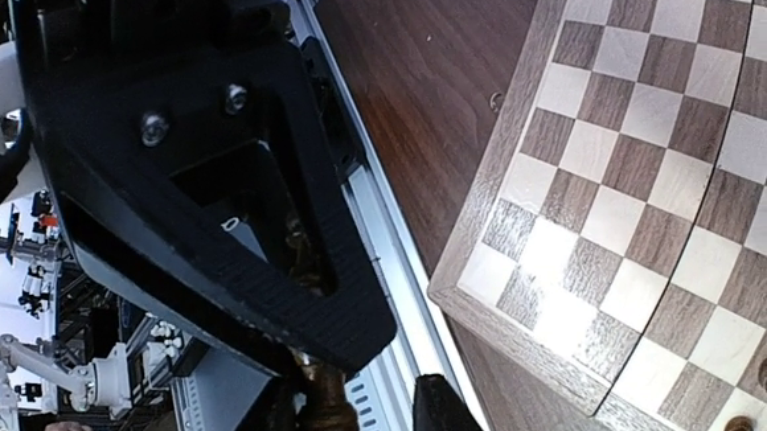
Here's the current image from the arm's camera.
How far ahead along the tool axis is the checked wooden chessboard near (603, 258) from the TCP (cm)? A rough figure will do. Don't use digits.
eleven centimetres

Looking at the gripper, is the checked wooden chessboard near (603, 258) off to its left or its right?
right

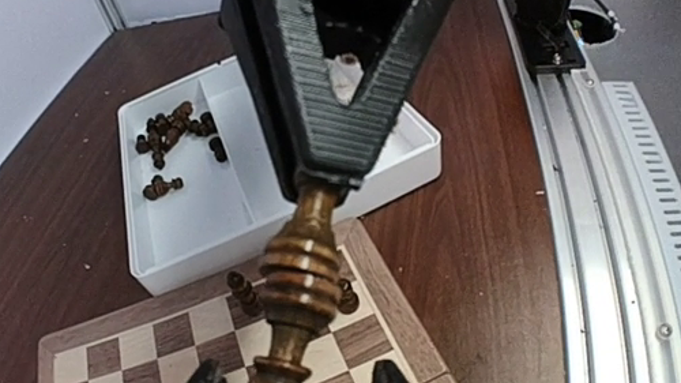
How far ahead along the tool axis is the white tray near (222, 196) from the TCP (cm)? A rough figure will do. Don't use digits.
thirty-one centimetres

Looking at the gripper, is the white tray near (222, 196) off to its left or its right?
left

